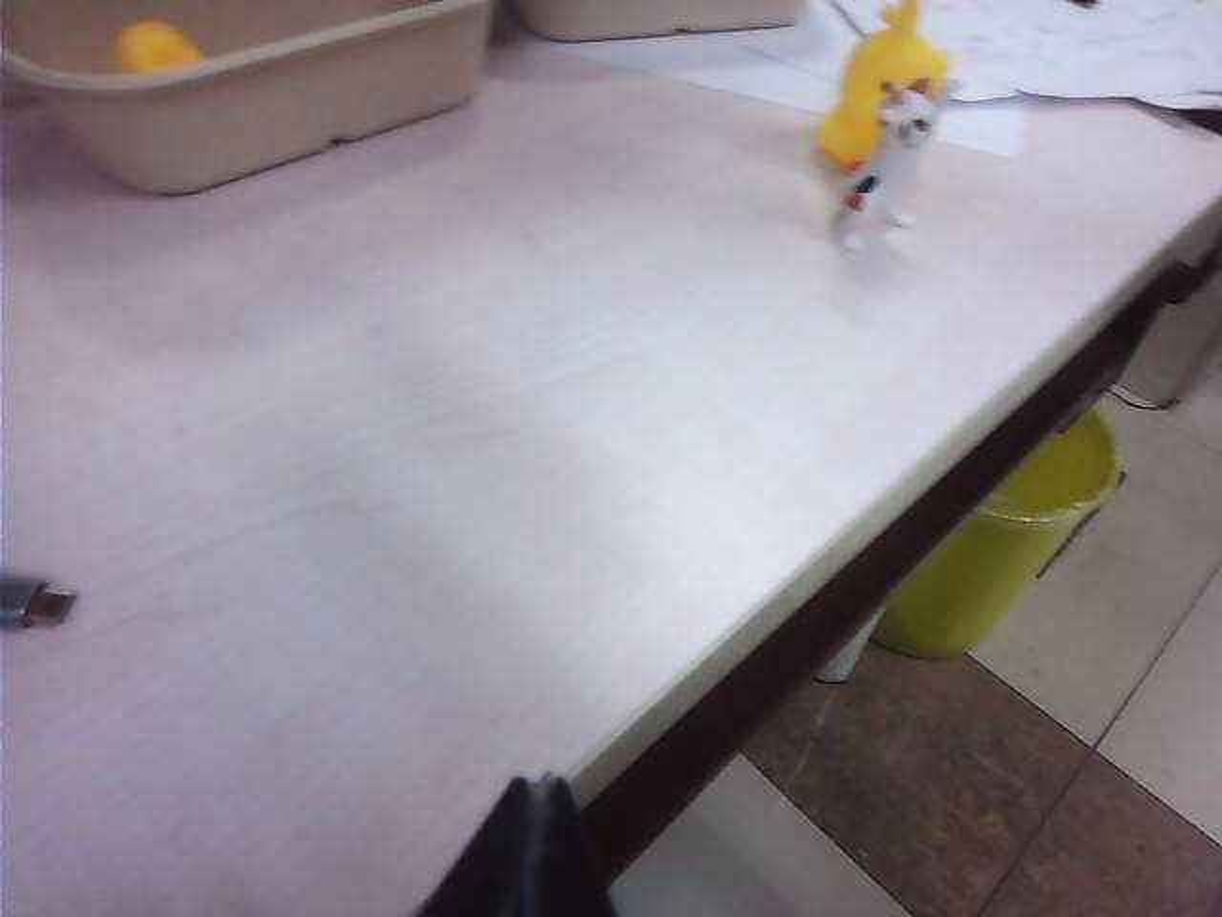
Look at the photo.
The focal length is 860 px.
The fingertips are 8 cm off the tabletop.
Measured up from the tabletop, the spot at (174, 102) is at 4 cm.
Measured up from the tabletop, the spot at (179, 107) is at 4 cm.
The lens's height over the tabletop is 17 cm.
